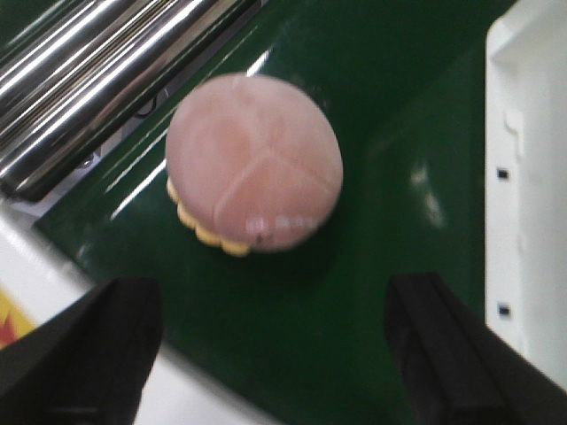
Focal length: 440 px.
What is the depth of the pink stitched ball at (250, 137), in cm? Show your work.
True size: about 8.9 cm
Endpoints: (244, 74), (263, 251)
Size in the image = sqrt((263 - 244)^2 + (251 - 74)^2) = 178 px
Depth = focal length * true size / size in the image = 440 * 8.9 / 178 = 22.0 cm
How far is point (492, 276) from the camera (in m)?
0.26
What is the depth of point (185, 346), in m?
0.25
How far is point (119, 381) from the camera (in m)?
0.08
